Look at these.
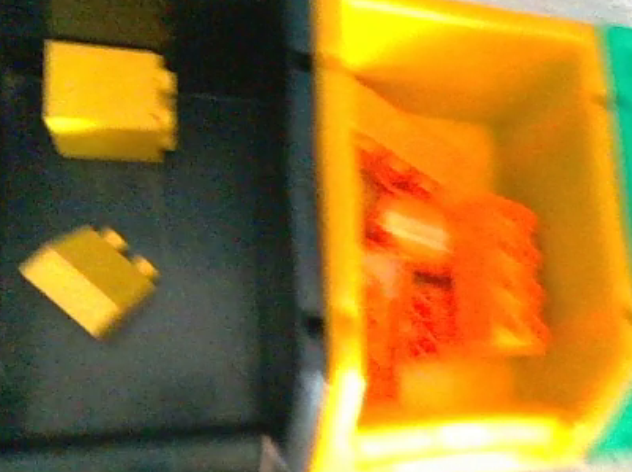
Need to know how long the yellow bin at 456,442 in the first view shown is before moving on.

About 18 cm.

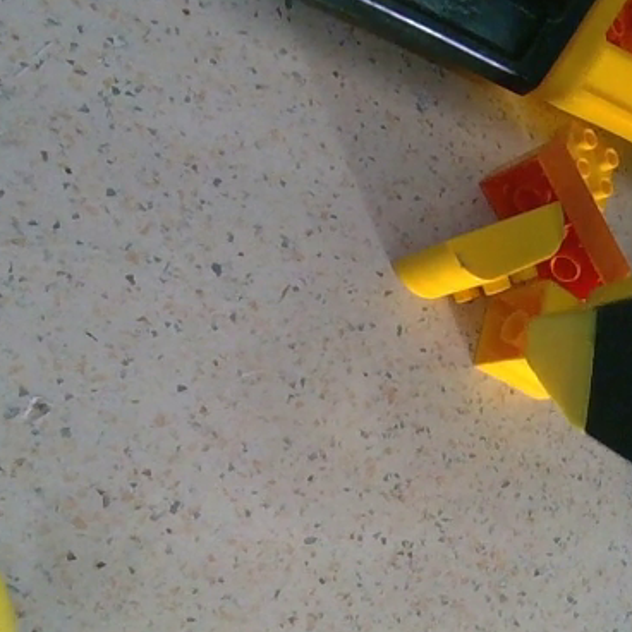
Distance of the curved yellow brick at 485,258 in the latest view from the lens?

About 23 cm.

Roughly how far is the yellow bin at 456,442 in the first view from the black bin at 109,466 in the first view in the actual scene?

About 12 cm.

